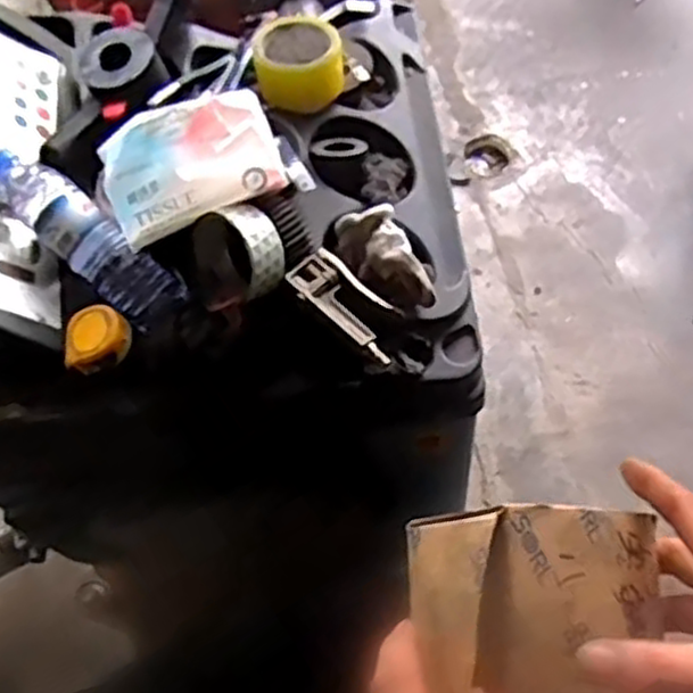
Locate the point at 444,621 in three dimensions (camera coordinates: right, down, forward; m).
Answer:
(0.047, 0.130, 0.366)

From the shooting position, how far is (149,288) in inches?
33.20

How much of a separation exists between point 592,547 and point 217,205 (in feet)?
1.663

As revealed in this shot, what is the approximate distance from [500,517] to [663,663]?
0.096 m

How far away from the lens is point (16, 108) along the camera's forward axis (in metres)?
0.910

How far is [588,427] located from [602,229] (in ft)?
1.428

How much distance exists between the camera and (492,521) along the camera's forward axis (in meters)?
0.363

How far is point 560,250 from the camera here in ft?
5.484

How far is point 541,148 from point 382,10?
2.851ft

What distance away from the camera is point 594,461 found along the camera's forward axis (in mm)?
1448

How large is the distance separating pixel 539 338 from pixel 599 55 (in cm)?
73.0

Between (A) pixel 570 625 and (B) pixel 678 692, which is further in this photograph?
(A) pixel 570 625

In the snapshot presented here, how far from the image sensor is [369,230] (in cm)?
83.0

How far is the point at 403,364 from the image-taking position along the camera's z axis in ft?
2.592

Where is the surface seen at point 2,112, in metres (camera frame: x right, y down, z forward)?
(-0.331, -0.218, 0.891)

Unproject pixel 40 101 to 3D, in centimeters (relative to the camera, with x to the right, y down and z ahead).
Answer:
(-30.9, -24.0, 93.5)

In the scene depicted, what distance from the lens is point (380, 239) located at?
0.822 m

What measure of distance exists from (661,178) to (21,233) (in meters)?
1.342

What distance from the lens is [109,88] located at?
0.907 meters
